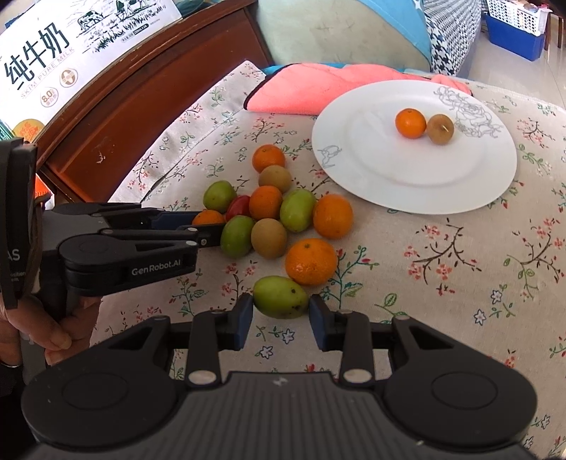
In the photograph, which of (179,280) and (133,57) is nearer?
(179,280)

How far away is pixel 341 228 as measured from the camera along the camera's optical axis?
179 mm

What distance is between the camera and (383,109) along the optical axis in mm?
252

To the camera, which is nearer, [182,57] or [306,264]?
[306,264]

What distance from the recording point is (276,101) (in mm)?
311

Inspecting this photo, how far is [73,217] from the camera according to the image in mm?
150

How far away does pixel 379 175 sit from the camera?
203mm

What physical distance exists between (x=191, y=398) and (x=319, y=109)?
0.314 metres

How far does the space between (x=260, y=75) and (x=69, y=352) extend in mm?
487

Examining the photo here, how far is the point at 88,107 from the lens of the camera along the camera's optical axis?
252 mm

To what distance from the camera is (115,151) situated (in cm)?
32.3

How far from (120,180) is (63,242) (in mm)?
281

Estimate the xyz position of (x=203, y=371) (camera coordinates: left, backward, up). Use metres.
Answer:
(0.019, -0.059, -0.034)

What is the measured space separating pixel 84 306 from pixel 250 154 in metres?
0.234

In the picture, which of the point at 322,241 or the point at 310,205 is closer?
the point at 322,241

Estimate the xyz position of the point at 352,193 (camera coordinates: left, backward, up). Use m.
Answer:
(-0.060, -0.208, 0.036)

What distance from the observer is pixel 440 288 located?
0.147m

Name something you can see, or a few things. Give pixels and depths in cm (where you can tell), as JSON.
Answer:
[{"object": "green fruit", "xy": [280, 297], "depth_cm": 13.8}, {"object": "white plate", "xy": [371, 177], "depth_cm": 20.1}, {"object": "brown fruit", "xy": [440, 128], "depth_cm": 18.8}, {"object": "milk carton box", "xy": [46, 50]}]
